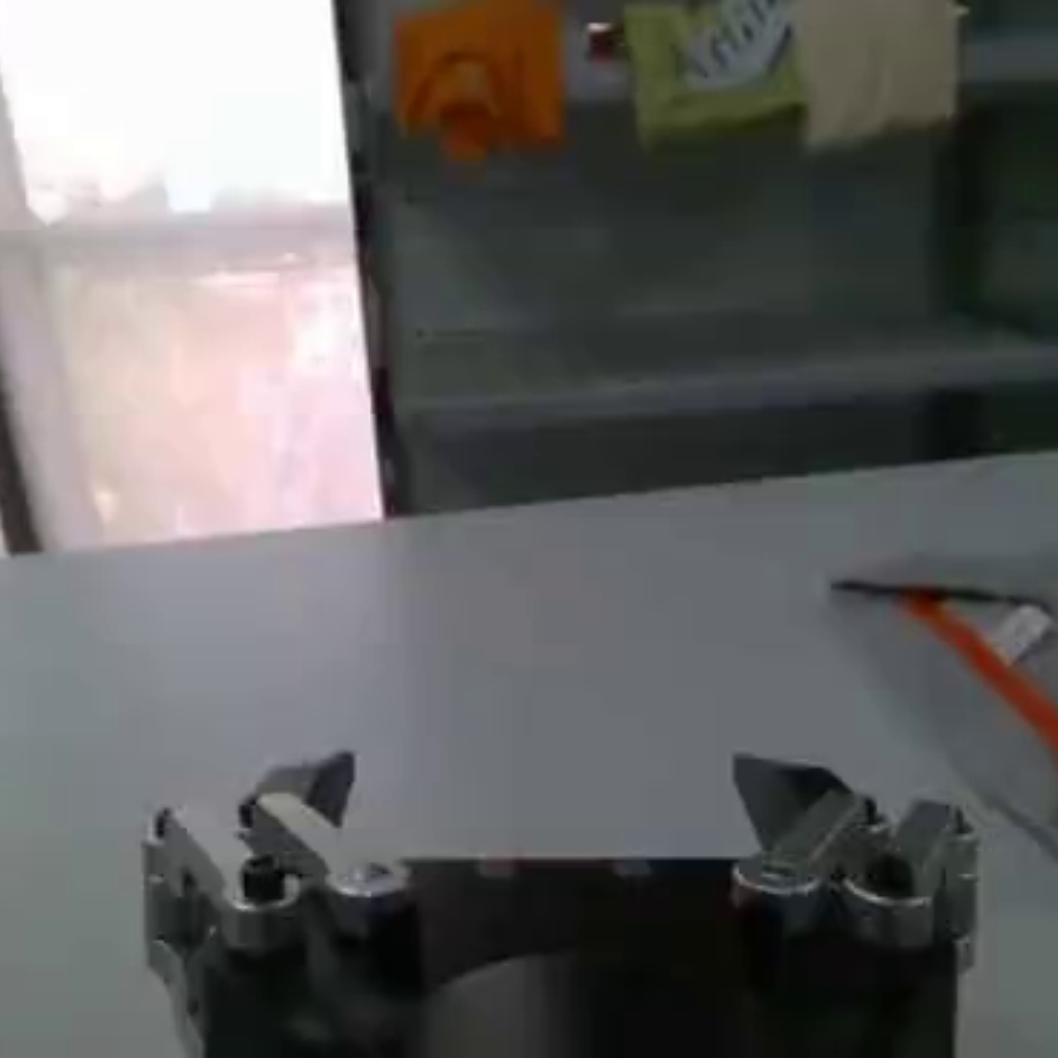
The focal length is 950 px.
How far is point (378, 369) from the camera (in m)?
1.026
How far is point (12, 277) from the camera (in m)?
1.619
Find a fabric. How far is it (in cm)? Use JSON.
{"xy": [481, 44], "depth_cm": 100.5}
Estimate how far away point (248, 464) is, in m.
1.760
